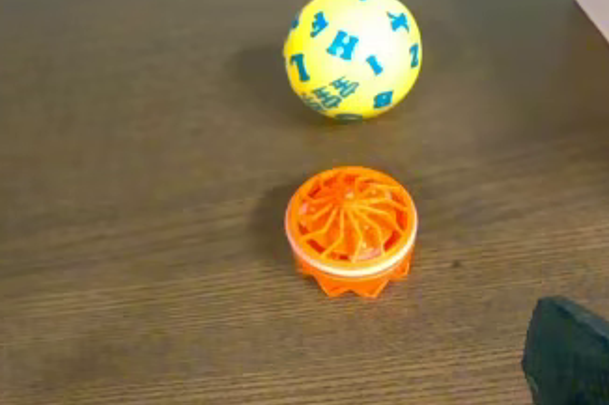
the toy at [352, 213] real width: 5.1 centimetres.
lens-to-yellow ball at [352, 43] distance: 26.8 centimetres.
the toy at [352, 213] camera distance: 24.2 centimetres.
